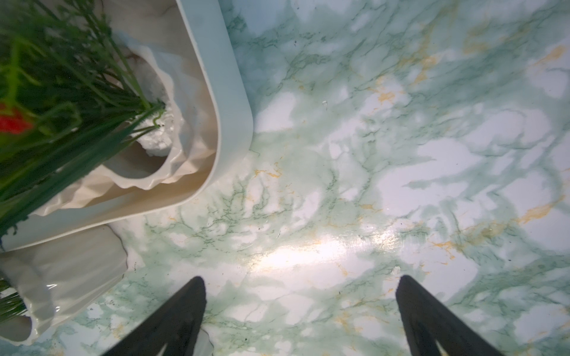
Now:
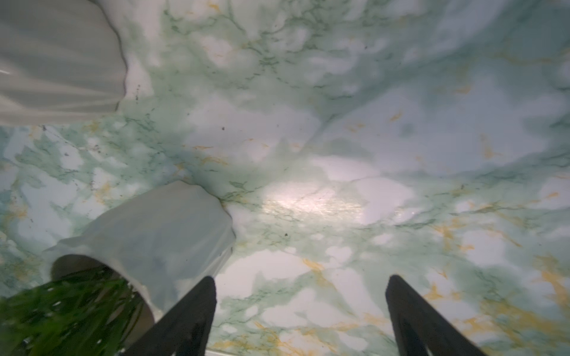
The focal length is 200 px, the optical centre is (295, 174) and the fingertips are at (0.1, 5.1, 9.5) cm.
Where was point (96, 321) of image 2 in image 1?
out of view
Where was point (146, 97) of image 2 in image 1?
[141, 268]
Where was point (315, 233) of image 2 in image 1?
[264, 335]
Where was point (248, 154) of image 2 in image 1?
[209, 292]
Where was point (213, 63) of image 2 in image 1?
[177, 245]
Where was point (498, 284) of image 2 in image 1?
[388, 349]
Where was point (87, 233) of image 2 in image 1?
out of view
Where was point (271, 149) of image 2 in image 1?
[222, 287]
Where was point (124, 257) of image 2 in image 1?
out of view
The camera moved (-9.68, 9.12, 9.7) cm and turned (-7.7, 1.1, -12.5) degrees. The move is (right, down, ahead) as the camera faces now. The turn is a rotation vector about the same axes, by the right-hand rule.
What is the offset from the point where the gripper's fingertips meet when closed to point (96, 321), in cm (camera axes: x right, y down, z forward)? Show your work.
Same point in image 1: out of view, so can't triangulate
Depth ≈ 11.7 cm
Right of the camera ≈ -11.7 cm
Down from the camera ≈ 8.1 cm
From the fingertips = (right, down, depth) − fingertips = (-11.7, 8.1, 11.7) − (0.1, 5.1, 9.5) = (-11.8, 3.0, 2.2) cm
Would the fingertips close on that exact spot? no
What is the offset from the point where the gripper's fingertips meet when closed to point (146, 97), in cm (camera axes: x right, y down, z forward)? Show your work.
Same point in image 1: (141, 268)
Lens distortion: small, but non-square pixels can throw off triangulation
Depth ≈ 16.4 cm
Right of the camera ≈ -12.4 cm
Down from the camera ≈ -5.9 cm
From the fingertips = (right, down, depth) − fingertips = (-12.4, -5.9, 16.4) − (0.1, 5.1, 9.5) = (-12.5, -11.0, 6.9) cm
Would the fingertips close on that exact spot? no
